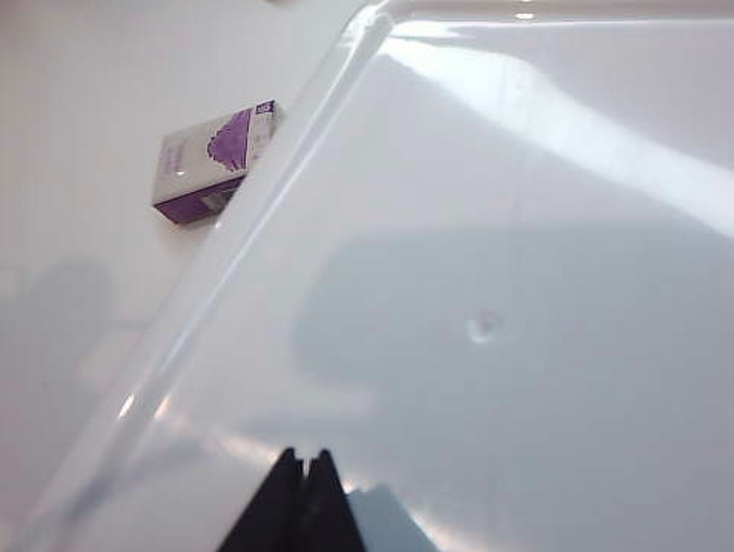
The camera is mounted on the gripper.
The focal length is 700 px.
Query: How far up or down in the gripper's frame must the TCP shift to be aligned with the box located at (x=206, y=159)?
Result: down by 9.9 centimeters
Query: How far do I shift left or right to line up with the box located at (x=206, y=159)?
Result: left by 9.0 centimeters
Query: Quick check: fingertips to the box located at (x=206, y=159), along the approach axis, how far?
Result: 28.1 centimeters
